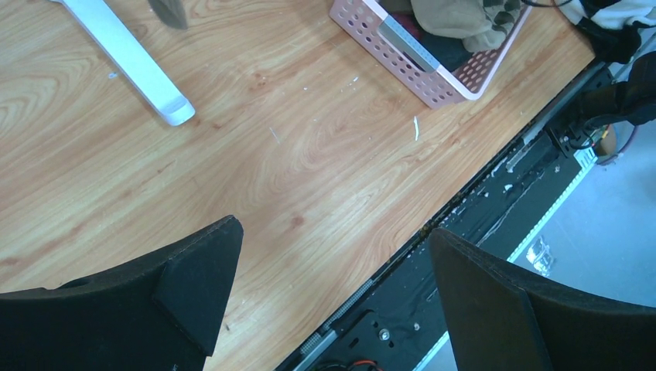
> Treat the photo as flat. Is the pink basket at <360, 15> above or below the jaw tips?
In the photo, the pink basket at <360, 15> is above the jaw tips.
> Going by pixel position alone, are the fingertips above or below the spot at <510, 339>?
The fingertips appear above the spot at <510, 339> in the image.
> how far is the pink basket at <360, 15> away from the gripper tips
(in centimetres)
About 32.1 centimetres from the pink basket at <360, 15>.
